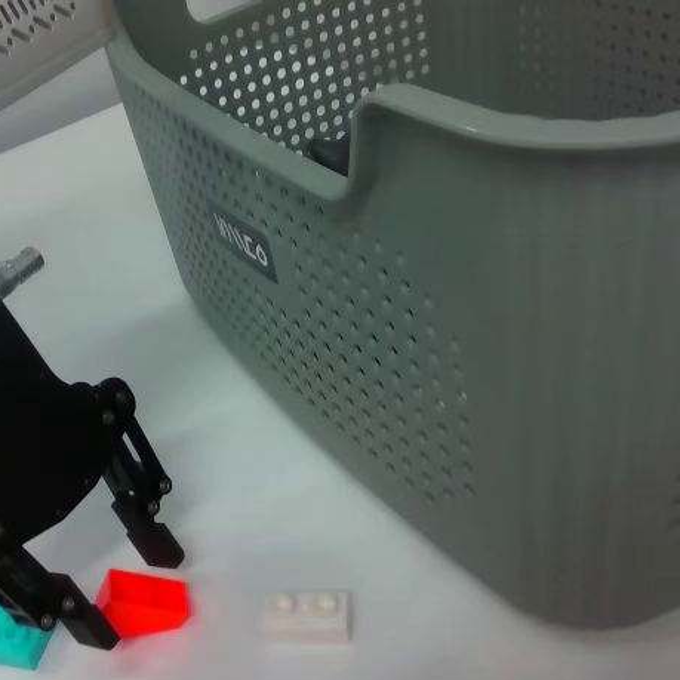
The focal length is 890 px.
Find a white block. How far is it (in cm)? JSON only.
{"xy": [310, 615], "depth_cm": 33.1}
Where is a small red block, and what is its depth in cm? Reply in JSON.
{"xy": [138, 603], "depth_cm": 34.5}
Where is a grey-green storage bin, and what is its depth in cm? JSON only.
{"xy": [458, 307], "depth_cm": 24.5}
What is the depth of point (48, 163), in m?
0.72
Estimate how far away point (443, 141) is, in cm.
21.1
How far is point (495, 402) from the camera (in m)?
0.25
